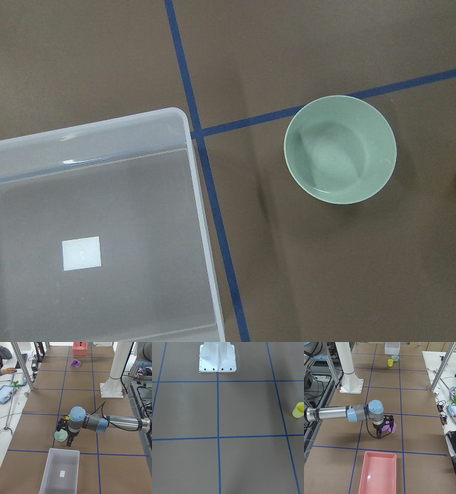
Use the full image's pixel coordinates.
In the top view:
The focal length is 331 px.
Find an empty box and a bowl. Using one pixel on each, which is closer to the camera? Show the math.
Empty box: pixel (189, 142), depth: about 31.4 cm
Bowl: pixel (341, 150), depth: about 40.3 cm
Depths: 31.4 < 40.3
Closer to the camera: empty box
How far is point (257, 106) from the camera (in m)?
0.415
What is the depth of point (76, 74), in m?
0.427
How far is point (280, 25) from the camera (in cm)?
42.7
